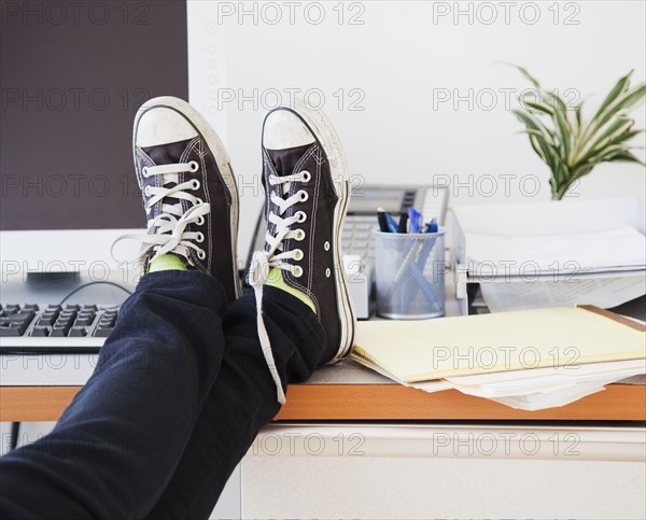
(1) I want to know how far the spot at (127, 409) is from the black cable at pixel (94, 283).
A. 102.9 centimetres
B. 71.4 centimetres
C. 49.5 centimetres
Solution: C.
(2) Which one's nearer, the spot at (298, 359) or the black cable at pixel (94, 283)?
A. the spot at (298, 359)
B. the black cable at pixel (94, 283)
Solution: A.
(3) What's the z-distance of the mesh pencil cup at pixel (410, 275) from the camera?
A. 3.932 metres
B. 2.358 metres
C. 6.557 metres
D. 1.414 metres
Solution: D.
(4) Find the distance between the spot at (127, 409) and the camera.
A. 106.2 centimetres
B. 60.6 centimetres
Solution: A.
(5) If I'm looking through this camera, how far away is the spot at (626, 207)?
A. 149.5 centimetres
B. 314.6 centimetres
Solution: A.
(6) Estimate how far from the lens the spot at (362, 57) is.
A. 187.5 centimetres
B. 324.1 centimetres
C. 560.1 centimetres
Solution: A.
